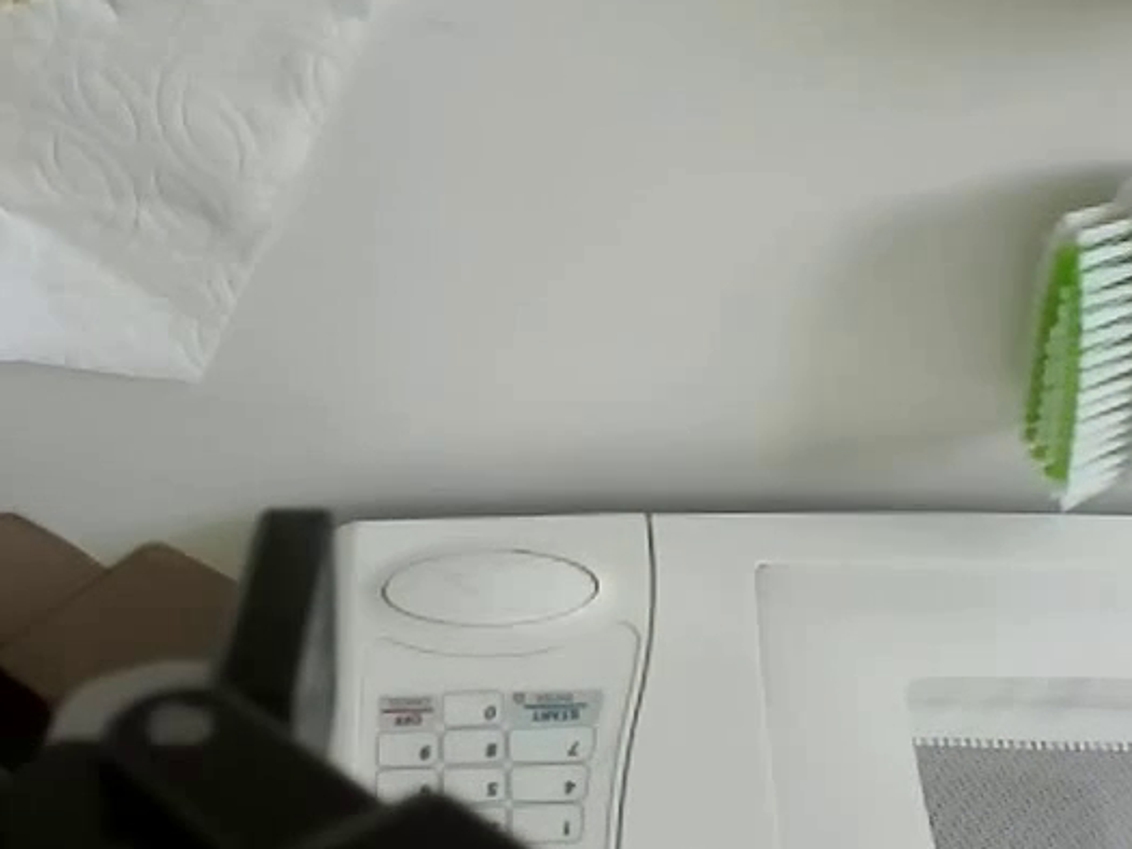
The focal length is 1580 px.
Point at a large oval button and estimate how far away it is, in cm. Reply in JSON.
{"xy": [492, 587], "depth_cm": 47.4}
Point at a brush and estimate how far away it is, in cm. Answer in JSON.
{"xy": [1124, 332], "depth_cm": 41.5}
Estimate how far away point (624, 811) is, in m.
0.431
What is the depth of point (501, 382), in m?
0.469
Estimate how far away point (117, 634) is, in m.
0.569
